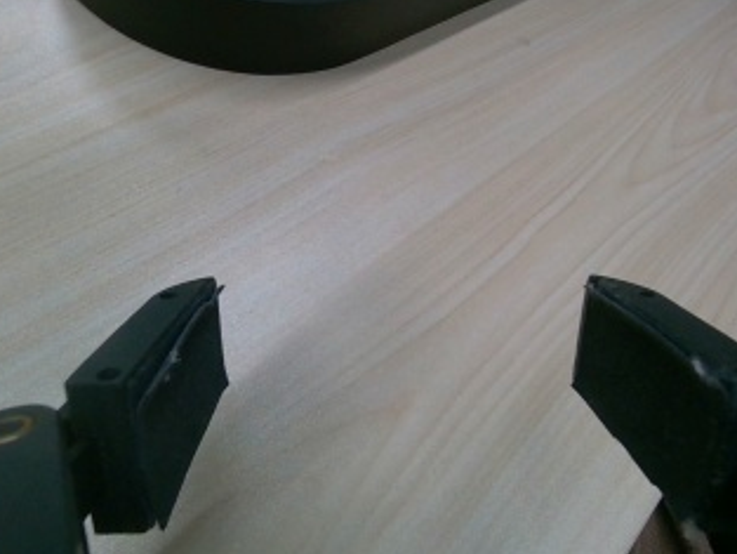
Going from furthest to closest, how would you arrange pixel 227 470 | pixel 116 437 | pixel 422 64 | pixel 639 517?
1. pixel 422 64
2. pixel 639 517
3. pixel 227 470
4. pixel 116 437

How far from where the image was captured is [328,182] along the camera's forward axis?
16.9cm

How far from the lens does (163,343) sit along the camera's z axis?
0.07 metres

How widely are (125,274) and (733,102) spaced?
0.962 feet

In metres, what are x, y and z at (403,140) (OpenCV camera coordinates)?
(0.013, -0.050, 0.187)

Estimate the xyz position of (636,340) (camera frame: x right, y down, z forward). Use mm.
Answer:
(42, 10, 82)

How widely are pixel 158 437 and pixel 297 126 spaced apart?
13.0cm

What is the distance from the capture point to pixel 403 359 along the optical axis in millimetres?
148

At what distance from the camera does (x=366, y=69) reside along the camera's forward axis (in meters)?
0.20

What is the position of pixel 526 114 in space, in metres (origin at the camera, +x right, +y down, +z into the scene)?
(0.065, -0.067, 0.213)

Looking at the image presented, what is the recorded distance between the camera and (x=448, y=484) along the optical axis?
13.6 cm

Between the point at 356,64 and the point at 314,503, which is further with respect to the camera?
the point at 356,64

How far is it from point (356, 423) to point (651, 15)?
27.8cm

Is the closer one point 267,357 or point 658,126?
point 267,357

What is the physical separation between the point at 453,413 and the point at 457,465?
14 millimetres

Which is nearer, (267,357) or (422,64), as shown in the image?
(267,357)

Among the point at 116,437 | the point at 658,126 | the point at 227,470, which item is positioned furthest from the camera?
the point at 658,126

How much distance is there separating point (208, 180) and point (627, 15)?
0.24 metres

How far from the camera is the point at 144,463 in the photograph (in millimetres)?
66

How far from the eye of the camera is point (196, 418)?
0.09 m

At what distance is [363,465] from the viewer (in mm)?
132

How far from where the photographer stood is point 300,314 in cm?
14.6

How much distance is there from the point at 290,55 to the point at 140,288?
9.7 cm
